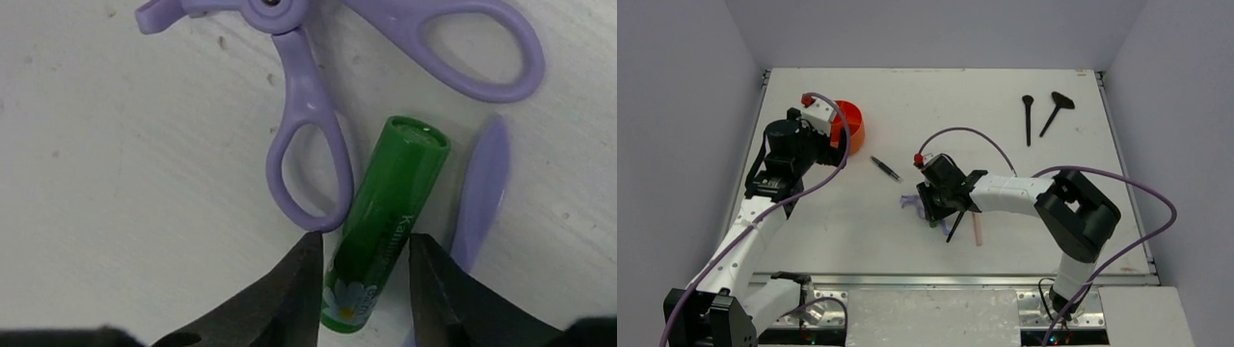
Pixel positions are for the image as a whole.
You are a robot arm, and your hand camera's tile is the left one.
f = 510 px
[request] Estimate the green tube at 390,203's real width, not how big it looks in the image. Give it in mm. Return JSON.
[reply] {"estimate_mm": 18}
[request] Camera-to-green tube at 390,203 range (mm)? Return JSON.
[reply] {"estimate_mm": 134}
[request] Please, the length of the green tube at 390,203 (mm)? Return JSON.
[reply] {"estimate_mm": 66}
